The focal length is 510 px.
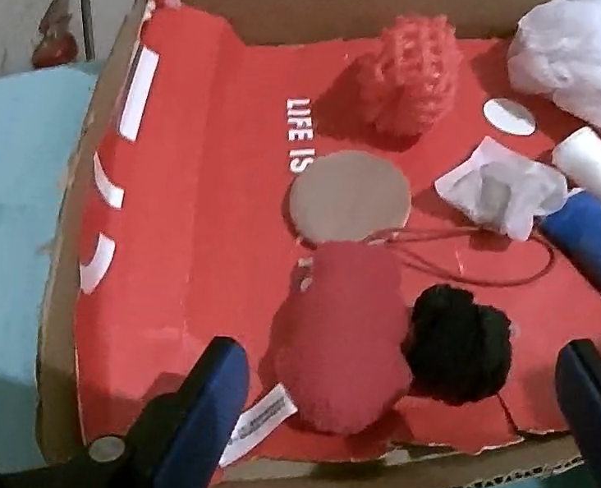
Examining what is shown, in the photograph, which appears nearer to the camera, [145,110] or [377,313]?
[377,313]

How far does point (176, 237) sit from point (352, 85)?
0.14 metres

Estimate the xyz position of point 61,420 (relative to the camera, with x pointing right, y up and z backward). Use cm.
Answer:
(-6.8, -4.9, -12.4)

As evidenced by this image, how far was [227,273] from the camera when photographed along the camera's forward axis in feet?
0.69

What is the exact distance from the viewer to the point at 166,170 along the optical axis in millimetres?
217

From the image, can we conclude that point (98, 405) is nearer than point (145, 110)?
Yes

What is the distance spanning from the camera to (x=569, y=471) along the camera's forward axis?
161 mm

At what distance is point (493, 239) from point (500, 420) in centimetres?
8.4

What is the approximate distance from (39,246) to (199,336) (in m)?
0.11

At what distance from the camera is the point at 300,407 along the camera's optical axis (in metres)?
0.16

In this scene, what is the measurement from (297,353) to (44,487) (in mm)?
106

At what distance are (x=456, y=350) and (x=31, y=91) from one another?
0.32m

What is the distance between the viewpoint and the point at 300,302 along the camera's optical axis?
18.3 centimetres

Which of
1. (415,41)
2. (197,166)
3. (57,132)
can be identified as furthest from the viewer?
(57,132)

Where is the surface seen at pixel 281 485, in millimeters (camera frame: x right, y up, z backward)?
(-9, -77, -151)

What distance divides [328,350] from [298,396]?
0.02 metres

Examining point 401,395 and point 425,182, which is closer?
point 401,395

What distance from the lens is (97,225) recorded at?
0.593ft

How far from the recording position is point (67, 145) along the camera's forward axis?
0.900 ft

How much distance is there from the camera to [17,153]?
275mm

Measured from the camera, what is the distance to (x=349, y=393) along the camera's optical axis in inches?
6.26

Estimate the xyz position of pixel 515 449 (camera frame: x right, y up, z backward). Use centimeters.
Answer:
(6.8, -7.0, -14.7)

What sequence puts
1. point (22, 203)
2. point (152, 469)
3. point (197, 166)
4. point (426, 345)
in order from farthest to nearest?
point (22, 203) > point (197, 166) > point (426, 345) > point (152, 469)
